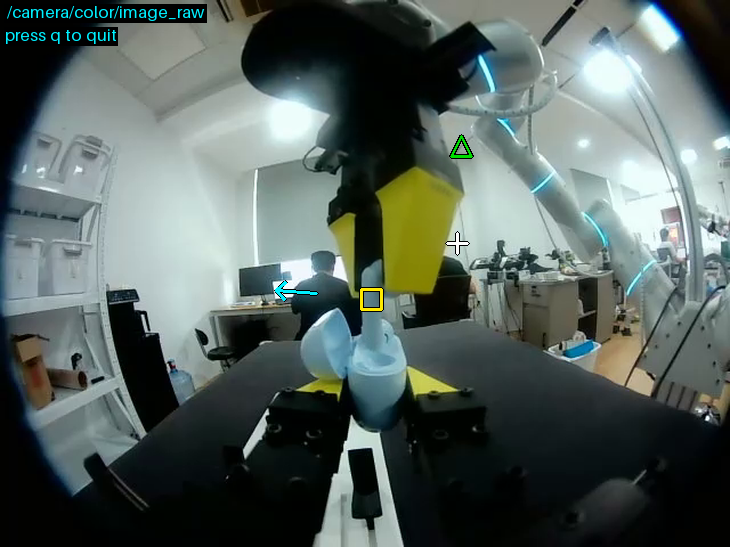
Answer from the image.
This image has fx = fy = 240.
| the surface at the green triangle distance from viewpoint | 2.5m |
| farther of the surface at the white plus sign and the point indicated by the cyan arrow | The surface at the white plus sign |
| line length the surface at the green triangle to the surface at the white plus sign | 1.3m |
